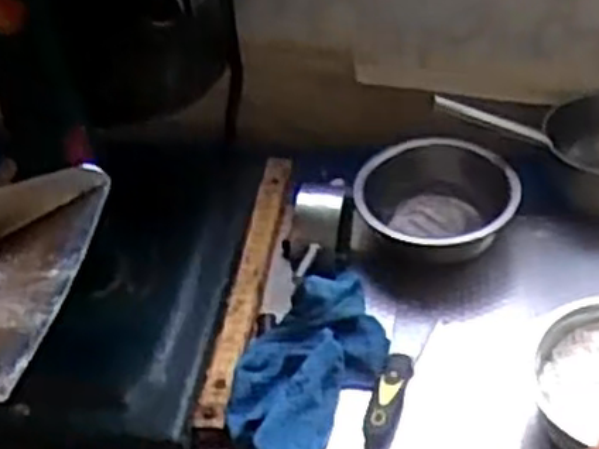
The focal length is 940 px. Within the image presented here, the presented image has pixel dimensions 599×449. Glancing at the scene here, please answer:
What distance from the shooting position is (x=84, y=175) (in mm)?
596

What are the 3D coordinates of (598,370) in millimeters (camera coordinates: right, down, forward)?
(281, 138, 876)

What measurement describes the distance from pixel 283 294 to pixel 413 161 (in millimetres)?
214

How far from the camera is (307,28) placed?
4.120 ft

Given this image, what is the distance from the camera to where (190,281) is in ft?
3.307

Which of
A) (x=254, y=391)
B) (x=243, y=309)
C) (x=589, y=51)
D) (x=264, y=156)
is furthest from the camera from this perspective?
(x=589, y=51)

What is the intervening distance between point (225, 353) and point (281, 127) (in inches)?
13.07

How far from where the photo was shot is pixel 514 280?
1080mm

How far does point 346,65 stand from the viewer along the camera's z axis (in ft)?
3.933

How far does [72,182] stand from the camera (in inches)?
23.50

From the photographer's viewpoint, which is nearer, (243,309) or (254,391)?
(254,391)

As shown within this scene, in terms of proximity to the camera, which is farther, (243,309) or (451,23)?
(451,23)

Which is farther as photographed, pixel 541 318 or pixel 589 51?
pixel 589 51

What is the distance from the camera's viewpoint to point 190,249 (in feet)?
3.447

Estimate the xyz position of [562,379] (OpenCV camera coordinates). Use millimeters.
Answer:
(247, 146, 878)

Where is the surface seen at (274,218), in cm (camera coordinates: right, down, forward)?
(-2.7, -0.8, 109.6)

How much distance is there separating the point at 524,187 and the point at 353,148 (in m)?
0.230

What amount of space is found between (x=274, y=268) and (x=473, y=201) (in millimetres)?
245

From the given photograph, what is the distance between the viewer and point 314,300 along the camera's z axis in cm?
94.7

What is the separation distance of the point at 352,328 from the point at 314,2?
47.5 cm

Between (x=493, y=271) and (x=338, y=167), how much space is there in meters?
0.235

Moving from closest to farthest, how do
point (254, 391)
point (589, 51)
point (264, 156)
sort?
point (254, 391) → point (264, 156) → point (589, 51)

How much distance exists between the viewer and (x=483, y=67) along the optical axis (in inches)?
49.29
